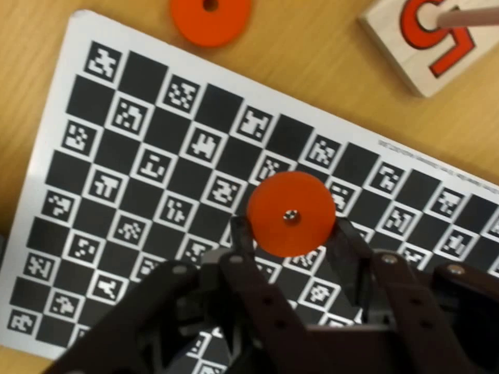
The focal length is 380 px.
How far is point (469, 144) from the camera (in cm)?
21.1
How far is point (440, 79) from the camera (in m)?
0.185
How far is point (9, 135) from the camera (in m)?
0.201
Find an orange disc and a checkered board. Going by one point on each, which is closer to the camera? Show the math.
Orange disc: pixel (290, 232), depth ≈ 15.8 cm
Checkered board: pixel (165, 135), depth ≈ 19.5 cm
Depths: 15.8 < 19.5
Closer: orange disc
